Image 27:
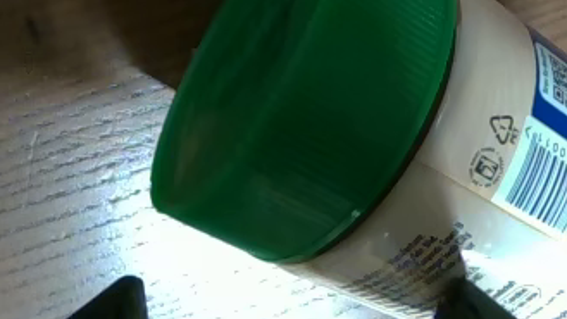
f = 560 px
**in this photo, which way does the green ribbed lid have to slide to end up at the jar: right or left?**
Right

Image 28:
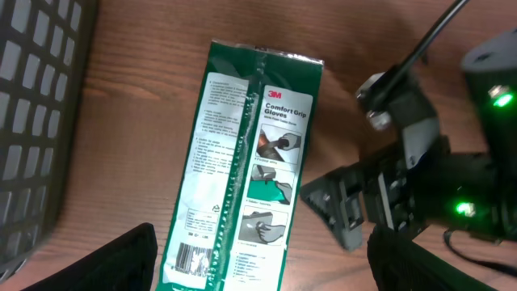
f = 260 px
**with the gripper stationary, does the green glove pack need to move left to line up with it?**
No

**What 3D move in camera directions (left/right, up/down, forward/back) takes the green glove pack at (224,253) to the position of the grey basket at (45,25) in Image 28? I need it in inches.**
Left by 5.4 inches, up by 8.8 inches, back by 3.3 inches

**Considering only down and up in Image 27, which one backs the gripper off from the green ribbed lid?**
Down

